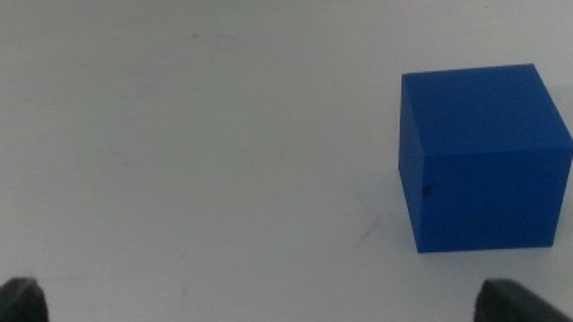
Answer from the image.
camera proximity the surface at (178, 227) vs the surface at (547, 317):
surface at (547, 317)
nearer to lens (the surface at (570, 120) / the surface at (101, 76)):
surface at (570, 120)
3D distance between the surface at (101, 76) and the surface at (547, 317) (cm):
33.5
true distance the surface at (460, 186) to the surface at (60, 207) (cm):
17.3
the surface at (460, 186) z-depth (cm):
27.1
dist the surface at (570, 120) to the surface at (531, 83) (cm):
7.4
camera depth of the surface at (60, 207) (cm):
32.5
